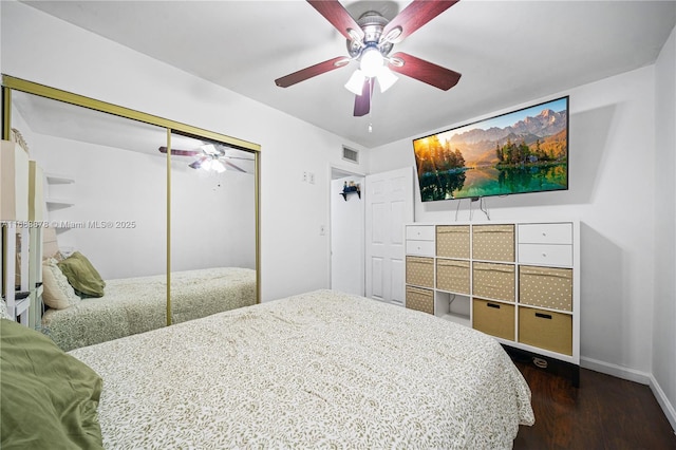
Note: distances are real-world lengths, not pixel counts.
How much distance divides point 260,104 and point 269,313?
2150 millimetres

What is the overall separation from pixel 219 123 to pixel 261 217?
38.4 inches

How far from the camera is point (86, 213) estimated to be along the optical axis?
1735mm

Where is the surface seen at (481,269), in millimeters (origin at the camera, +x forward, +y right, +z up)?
(2500, 1421, -446)

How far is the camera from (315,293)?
2.32m

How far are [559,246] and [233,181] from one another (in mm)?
2982

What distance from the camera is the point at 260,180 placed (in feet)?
8.78

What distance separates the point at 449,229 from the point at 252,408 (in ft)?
8.21

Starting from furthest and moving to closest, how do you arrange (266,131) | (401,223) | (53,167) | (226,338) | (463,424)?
(401,223)
(266,131)
(53,167)
(226,338)
(463,424)

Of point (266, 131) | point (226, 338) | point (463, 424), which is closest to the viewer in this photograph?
point (463, 424)

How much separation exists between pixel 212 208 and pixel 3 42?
150 cm

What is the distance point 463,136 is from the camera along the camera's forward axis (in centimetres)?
263

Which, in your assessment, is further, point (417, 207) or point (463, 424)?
point (417, 207)

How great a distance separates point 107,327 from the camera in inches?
67.2

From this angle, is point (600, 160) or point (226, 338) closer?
point (226, 338)

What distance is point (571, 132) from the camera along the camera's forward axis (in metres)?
2.39

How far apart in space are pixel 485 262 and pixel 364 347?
1.82 meters

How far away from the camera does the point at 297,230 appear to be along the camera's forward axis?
9.81ft

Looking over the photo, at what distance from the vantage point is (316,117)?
9.86 ft

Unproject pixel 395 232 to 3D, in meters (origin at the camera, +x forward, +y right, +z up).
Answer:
(3.55, 0.81, -0.11)

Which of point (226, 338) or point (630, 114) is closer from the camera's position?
point (226, 338)

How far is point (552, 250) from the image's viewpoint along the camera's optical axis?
2119mm

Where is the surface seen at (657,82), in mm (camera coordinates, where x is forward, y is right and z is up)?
(1987, 2522, 1121)
